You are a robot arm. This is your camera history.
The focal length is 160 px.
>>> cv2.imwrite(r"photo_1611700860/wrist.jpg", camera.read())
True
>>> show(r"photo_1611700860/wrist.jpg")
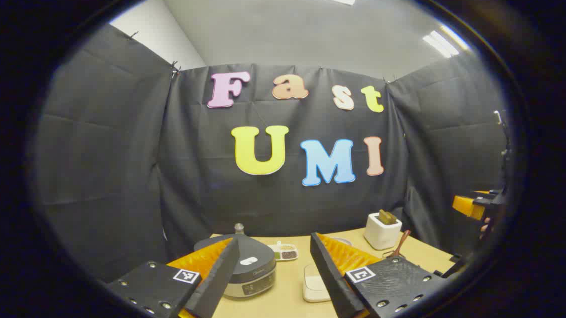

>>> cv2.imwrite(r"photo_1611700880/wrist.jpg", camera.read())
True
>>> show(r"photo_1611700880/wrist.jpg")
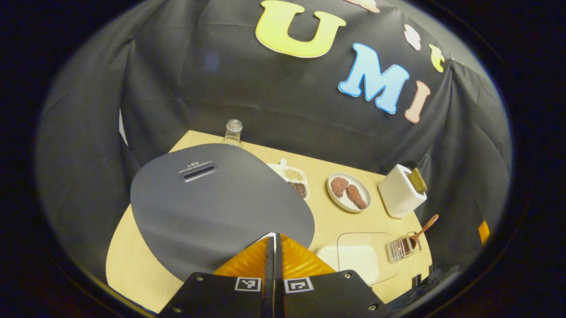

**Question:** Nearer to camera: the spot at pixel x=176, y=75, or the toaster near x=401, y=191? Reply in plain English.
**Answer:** The spot at pixel x=176, y=75, by the look of it.

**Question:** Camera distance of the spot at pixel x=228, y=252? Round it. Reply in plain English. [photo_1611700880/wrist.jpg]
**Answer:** 13 centimetres or so.

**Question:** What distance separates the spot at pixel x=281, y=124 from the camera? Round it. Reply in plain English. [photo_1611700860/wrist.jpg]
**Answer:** I'd say 97 centimetres.

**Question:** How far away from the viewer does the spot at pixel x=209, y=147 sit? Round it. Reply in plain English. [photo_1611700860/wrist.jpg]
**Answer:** I'd say 95 centimetres.

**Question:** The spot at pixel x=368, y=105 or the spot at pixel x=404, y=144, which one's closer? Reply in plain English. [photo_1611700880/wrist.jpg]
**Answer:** The spot at pixel x=368, y=105 is the nearer one.

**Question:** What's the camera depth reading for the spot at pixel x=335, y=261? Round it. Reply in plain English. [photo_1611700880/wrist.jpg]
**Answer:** I'd estimate 32 centimetres.

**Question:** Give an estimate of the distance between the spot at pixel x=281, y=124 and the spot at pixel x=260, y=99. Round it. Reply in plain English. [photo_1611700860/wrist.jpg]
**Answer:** Roughly 25 centimetres in a straight line.

